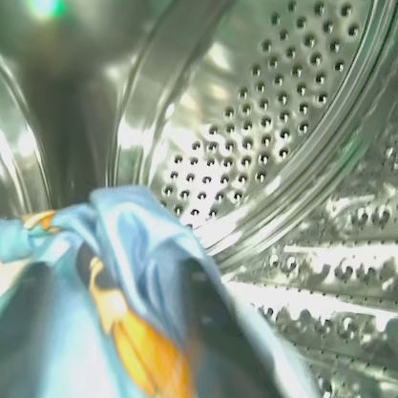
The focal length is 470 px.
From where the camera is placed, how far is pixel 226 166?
1.227ft

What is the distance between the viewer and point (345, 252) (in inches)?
13.65

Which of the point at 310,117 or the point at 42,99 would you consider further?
the point at 310,117

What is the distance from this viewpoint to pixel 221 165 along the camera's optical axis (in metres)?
0.372

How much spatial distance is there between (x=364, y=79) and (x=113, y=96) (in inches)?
7.18

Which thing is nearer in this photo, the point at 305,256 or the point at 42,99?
the point at 42,99

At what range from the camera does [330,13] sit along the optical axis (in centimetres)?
33.5

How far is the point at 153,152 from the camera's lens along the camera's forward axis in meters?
0.331

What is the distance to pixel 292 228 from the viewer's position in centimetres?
38.7

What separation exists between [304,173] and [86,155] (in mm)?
171

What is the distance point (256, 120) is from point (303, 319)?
0.145 meters

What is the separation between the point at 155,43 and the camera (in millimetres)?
291

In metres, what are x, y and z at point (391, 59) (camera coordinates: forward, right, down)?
(0.350, 0.133, -0.098)

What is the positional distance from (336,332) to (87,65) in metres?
0.232

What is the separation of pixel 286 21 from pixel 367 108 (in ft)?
0.284

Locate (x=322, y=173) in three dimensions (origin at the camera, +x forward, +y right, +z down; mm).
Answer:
(376, 92, -19)

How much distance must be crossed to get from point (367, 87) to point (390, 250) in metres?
0.119

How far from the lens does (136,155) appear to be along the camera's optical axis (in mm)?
318

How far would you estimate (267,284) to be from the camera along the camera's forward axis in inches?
14.69

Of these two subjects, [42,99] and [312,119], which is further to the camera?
[312,119]

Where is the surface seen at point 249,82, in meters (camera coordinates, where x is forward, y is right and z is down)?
(0.344, 0.035, -0.083)
